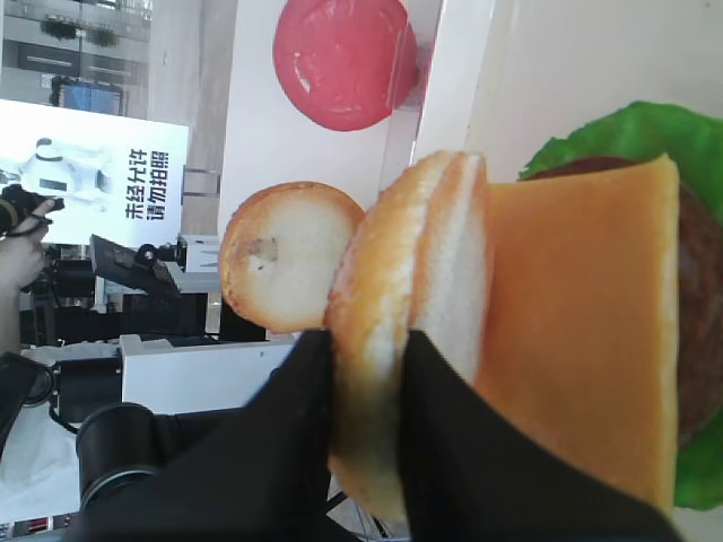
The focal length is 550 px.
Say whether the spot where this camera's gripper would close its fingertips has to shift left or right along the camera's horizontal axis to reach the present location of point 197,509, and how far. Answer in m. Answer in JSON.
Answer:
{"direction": "left", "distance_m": 0.017}

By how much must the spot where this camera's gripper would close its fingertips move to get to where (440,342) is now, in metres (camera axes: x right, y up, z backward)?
(0.018, 0.004, -0.006)

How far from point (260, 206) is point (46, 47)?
209.00 inches

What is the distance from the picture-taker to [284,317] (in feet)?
1.098

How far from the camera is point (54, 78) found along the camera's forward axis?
4.660m

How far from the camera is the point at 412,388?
0.309ft

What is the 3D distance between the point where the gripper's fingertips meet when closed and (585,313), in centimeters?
7.0

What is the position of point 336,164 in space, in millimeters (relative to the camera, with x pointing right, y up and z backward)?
(-22, 69, -426)

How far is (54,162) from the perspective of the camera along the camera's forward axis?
99.72 inches

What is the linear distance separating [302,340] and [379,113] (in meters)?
0.225

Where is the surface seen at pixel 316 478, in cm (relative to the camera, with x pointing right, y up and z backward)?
(-0.8, -3.8, -9.4)

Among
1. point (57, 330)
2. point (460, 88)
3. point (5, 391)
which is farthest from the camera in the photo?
point (57, 330)

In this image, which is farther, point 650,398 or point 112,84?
point 112,84

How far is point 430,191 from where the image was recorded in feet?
0.419

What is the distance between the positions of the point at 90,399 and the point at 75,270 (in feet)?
2.337

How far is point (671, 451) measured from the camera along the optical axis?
13.6 cm

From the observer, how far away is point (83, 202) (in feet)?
8.705

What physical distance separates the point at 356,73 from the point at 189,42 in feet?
16.676

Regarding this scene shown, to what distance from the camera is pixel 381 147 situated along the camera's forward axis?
1.216 ft

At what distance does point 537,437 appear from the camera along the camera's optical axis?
0.558 feet

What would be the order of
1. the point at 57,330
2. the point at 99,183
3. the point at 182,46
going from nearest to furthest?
the point at 57,330, the point at 99,183, the point at 182,46

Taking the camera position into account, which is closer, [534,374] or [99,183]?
[534,374]

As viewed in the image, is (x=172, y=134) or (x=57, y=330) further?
(x=172, y=134)

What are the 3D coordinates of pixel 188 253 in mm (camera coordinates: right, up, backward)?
(-382, 0, -1195)

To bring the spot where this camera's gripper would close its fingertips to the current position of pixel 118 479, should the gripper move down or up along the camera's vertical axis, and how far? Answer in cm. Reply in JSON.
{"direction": "down", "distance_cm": 12.7}

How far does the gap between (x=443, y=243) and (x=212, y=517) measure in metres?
0.086

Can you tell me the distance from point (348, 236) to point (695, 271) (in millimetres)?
224
